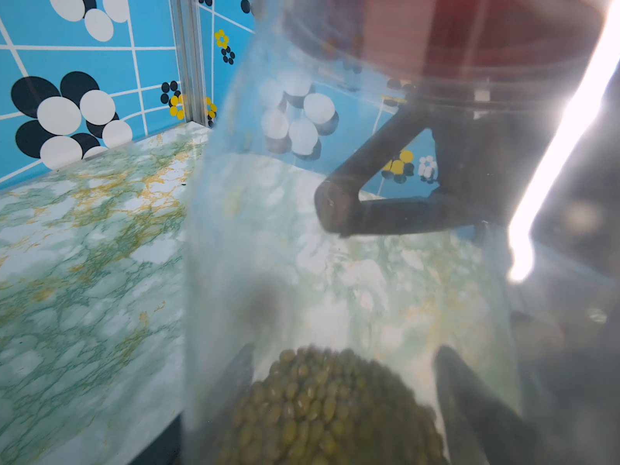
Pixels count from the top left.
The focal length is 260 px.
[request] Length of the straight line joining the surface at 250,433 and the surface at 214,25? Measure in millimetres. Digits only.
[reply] 653
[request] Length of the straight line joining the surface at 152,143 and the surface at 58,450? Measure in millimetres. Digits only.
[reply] 464
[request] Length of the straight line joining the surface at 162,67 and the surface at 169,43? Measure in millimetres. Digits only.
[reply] 46
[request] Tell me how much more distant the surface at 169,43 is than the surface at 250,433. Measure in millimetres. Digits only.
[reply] 464
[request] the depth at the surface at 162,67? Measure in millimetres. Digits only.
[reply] 545
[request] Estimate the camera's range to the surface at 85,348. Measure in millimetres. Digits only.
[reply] 272
